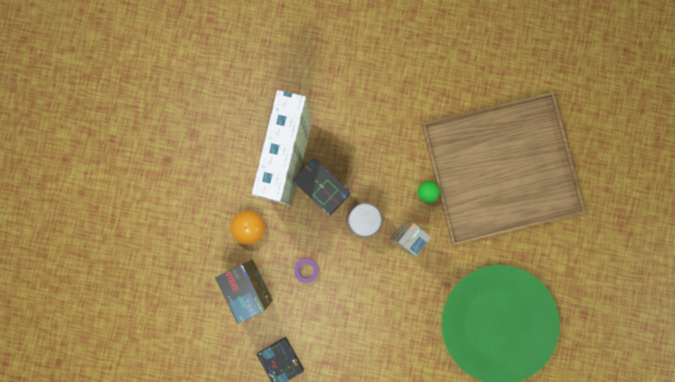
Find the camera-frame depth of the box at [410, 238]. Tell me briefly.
Maybe 120 centimeters.

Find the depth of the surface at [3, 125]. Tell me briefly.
Maybe 139 centimeters.

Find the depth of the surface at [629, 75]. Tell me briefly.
Maybe 141 centimeters.

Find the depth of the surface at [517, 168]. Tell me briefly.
Maybe 139 centimeters.

